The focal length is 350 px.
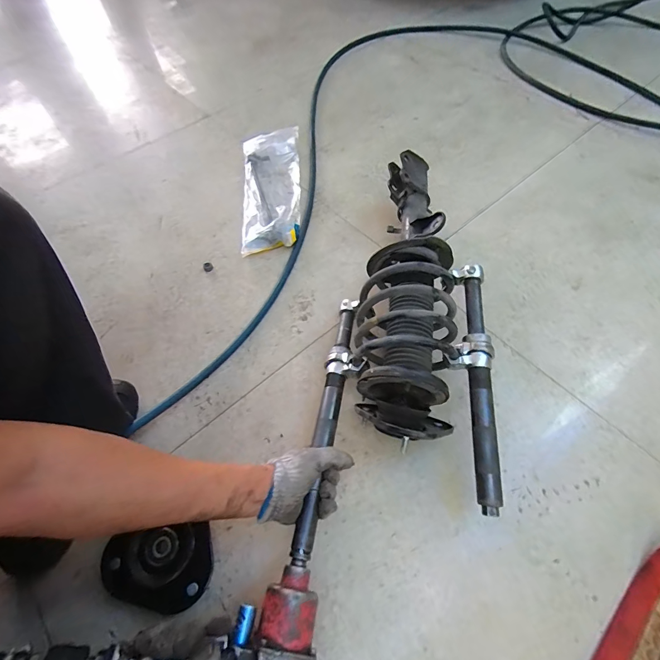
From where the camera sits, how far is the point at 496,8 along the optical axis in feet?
5.104

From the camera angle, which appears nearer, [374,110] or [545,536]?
[545,536]

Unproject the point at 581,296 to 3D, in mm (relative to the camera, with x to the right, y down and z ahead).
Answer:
(510, -68, 719)

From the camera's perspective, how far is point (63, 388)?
1.318 feet

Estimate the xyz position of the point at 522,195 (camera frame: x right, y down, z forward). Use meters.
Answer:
(0.472, -0.330, 0.869)

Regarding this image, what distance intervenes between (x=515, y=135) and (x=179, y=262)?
3.280 ft

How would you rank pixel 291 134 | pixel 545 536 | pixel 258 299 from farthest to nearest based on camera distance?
pixel 291 134
pixel 258 299
pixel 545 536

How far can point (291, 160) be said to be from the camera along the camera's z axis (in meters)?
0.948

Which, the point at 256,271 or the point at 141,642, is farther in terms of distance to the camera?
the point at 256,271

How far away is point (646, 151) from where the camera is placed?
0.954 metres

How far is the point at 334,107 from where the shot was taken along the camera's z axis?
105.4cm

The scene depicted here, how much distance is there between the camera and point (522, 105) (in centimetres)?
110.0

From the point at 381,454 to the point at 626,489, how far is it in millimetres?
369

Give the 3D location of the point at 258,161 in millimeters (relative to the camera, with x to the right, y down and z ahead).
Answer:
(-188, -440, 929)

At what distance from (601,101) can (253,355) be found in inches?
52.01

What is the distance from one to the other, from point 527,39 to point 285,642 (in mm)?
1803

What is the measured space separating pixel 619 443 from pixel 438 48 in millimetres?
1474

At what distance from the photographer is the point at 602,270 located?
2.473 feet

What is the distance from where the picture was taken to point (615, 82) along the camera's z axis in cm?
113.7

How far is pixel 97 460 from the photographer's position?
1.020 feet

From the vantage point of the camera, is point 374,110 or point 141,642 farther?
point 374,110

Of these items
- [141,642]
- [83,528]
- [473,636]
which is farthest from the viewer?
[473,636]

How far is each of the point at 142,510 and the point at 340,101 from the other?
1145mm
